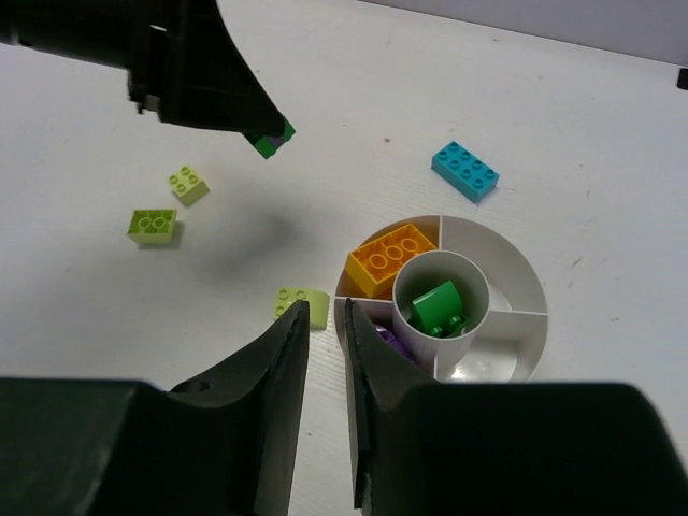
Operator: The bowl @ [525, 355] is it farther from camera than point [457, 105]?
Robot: no
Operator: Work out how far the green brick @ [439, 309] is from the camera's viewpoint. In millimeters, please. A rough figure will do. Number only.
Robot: 294
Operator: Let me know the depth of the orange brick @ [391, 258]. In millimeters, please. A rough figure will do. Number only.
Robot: 304
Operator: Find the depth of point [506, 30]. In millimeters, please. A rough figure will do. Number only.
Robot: 529
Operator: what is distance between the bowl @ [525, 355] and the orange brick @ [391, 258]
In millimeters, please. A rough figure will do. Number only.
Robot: 125
